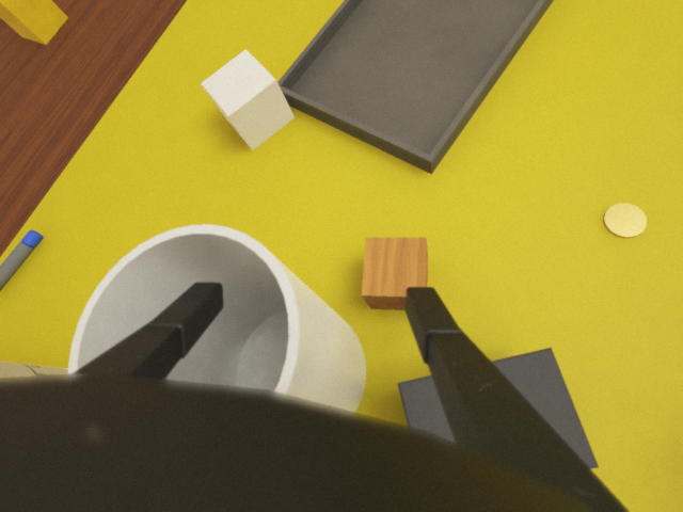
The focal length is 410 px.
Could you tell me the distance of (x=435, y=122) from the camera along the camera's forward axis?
0.822ft

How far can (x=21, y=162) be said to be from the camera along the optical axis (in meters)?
1.36

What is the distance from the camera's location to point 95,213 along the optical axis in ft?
0.95

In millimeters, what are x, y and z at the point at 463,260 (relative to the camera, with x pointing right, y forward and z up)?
(65, 221, -3)

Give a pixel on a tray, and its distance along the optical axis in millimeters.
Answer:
(408, 69), 269 millimeters

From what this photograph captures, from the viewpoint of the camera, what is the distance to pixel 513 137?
0.24 metres

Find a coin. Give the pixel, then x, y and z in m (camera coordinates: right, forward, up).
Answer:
(624, 220), at (0.142, 0.208, 0.018)

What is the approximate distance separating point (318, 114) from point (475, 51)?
4.19 inches

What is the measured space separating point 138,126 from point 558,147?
28.6 centimetres

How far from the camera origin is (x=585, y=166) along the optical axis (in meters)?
0.22

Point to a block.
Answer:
(393,270)

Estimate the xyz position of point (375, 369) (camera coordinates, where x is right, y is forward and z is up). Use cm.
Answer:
(1.7, 21.2, -5.8)

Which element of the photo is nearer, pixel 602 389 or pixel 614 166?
pixel 602 389

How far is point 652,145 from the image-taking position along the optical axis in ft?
0.72

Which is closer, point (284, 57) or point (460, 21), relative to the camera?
point (460, 21)

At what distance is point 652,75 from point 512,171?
0.10 m

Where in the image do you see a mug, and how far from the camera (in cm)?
(242, 322), 21.4 cm

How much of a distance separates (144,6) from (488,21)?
1653 mm

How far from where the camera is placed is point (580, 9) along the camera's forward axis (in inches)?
10.20

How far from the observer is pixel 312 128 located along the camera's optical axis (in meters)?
0.27

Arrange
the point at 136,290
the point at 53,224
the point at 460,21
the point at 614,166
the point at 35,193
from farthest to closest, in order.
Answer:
the point at 35,193
the point at 53,224
the point at 460,21
the point at 614,166
the point at 136,290
